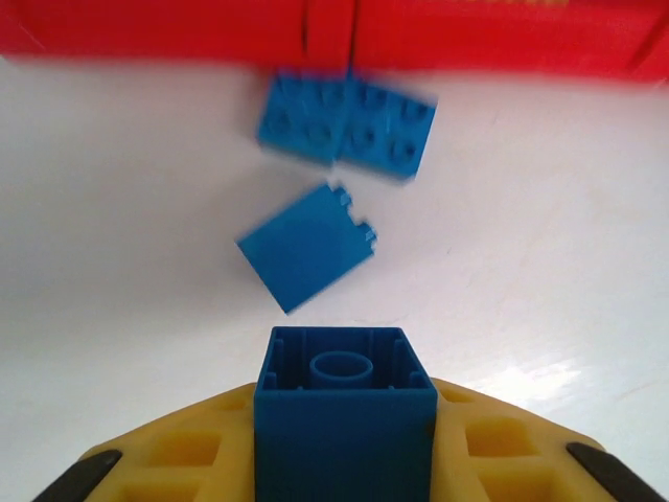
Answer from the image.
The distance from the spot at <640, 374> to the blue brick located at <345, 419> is 18.5 centimetres.
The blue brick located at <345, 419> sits 6.9 centimetres from the camera.
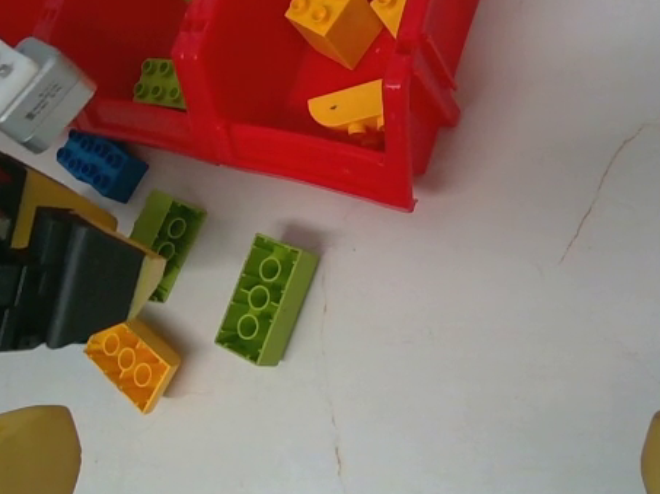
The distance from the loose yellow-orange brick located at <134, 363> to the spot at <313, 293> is 11.3 centimetres.
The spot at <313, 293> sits 31.4 centimetres from the camera.
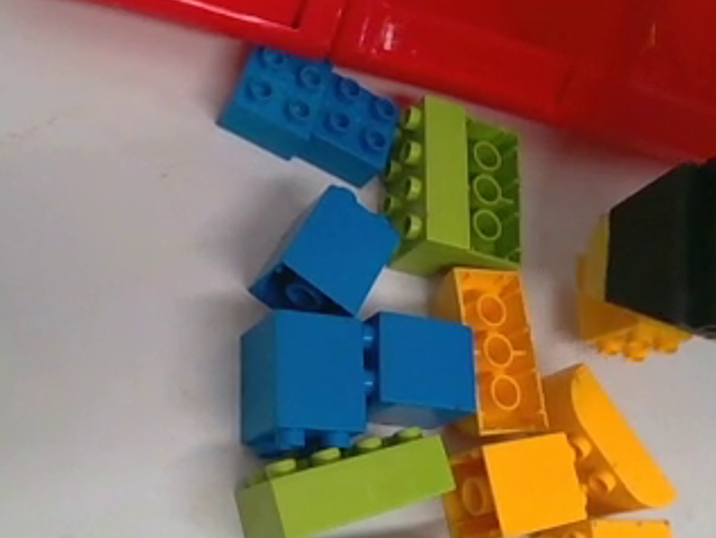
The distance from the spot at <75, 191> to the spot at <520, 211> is 19.1 centimetres.
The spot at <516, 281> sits 34.5 centimetres from the camera.
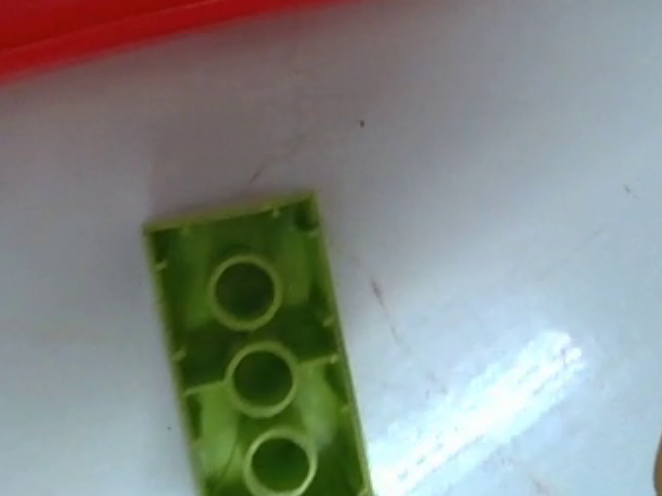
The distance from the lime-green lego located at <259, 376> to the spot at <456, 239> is 5.3 centimetres.
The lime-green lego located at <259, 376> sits 14.6 centimetres from the camera.
